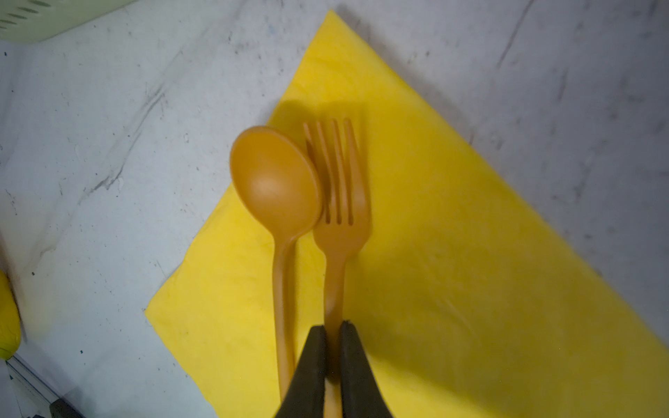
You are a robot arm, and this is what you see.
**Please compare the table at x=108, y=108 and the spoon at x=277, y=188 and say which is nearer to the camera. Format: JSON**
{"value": "spoon"}

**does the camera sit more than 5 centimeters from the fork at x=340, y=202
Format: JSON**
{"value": true}

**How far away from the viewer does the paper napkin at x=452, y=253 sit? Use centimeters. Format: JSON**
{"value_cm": 8.0}

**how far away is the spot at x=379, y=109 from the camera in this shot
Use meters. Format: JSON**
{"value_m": 0.081}

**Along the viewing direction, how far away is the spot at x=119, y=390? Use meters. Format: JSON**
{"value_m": 0.220}

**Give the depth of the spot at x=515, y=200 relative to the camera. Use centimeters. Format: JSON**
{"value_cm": 7.0}

